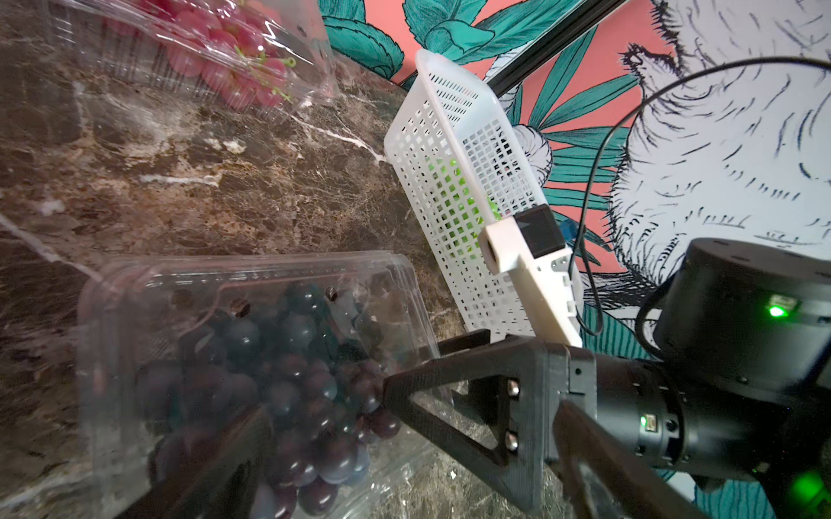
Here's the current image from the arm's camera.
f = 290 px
Prompt: How much more forward travel do the fingers need to be level with the container at x=243, y=55?
Response: 6.5 inches

Prompt: In this image, is the white basket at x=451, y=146 less than 20 inches from the tips of the fingers? Reply YES or NO.
Response: YES

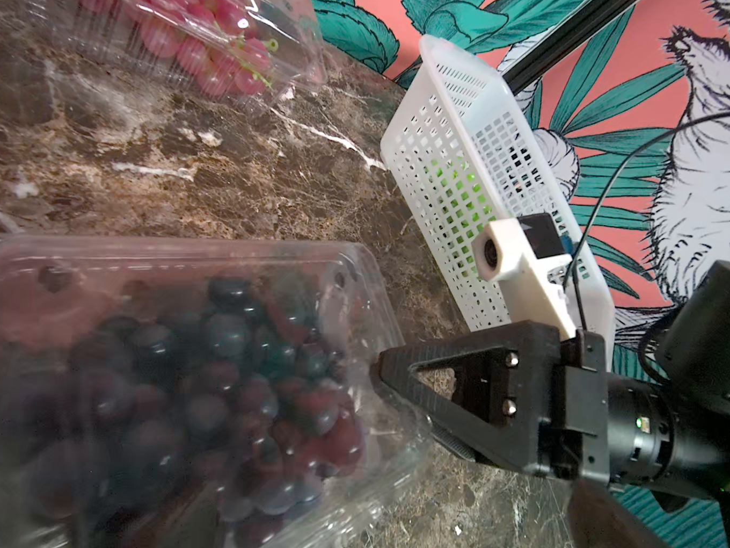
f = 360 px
Prompt: How much more forward travel do the fingers need to be level with the container at x=227, y=40?
Response: 7.6 inches

Prompt: In this image, is the white basket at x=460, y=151 less than 30 inches from the tips of the fingers? Reply YES or NO.
Response: YES

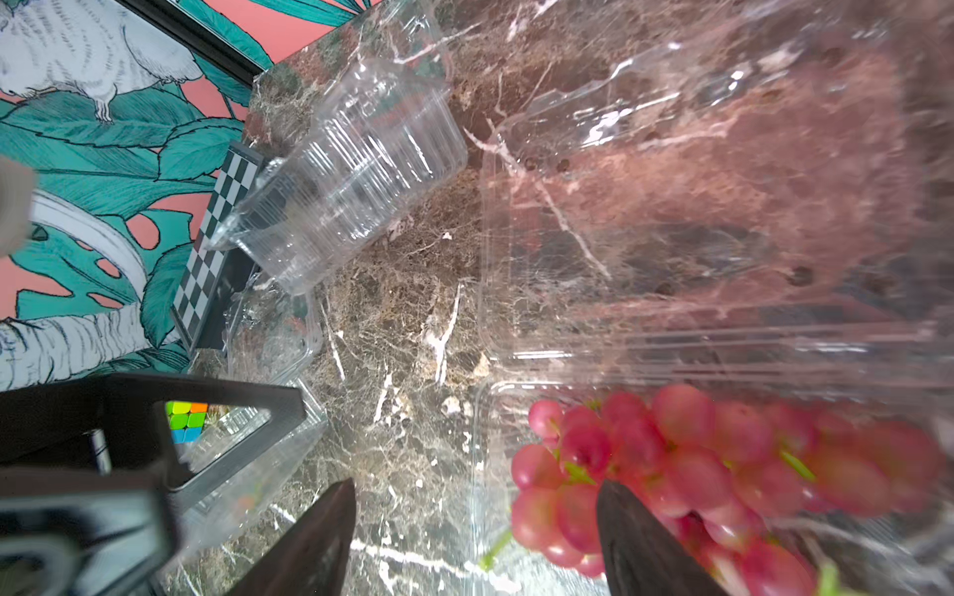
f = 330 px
Prompt: How much more forward travel do the fingers need to be level with the container at x=717, y=199?
Response: 4.6 inches

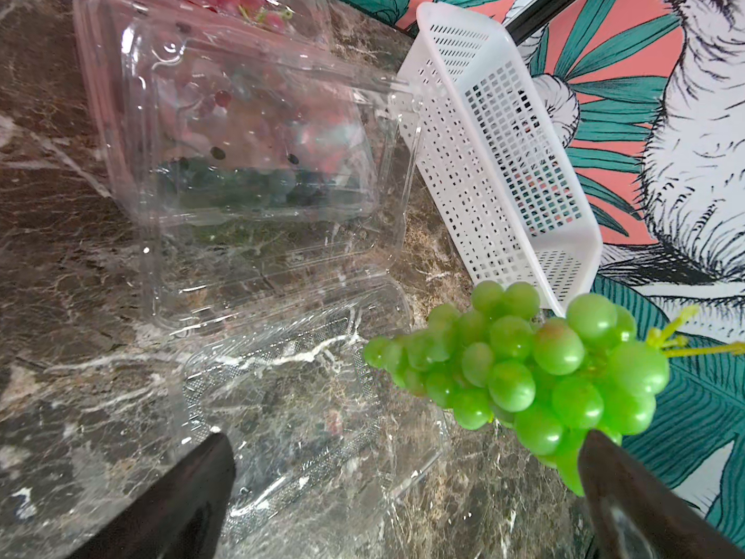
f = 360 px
Prompt: How much more forward travel do the fingers need to be level with the container at x=269, y=290?
Response: 6.4 inches

